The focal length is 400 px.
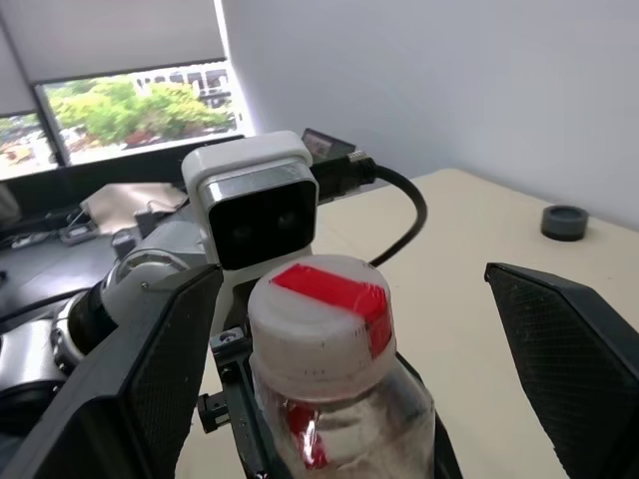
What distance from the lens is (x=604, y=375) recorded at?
0.207 ft

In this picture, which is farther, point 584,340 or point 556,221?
point 556,221

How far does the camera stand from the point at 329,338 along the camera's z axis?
81 mm

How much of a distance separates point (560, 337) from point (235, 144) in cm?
12.2

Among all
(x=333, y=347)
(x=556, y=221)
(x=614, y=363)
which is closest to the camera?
(x=614, y=363)

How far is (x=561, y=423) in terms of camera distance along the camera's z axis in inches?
2.93

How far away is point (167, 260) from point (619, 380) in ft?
0.78

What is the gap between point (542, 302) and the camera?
80mm

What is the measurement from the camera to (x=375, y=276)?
3.71 inches

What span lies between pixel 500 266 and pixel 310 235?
0.257 ft

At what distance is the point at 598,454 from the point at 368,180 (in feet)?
0.44

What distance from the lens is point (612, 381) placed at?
0.201ft

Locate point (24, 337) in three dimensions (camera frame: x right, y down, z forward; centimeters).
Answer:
(-22.5, 7.7, 30.3)

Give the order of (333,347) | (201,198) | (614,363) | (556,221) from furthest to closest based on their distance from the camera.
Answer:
(556,221) → (201,198) → (333,347) → (614,363)

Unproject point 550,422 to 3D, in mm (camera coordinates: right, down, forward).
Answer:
(47, 37, 78)

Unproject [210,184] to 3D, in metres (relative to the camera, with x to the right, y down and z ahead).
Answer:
(-0.036, -0.019, 0.138)

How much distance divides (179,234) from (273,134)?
136mm

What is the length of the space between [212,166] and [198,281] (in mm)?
65

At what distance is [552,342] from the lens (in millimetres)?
76

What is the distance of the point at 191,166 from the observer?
14.4cm

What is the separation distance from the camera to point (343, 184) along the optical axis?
0.577 feet

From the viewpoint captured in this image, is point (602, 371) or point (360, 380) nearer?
point (602, 371)
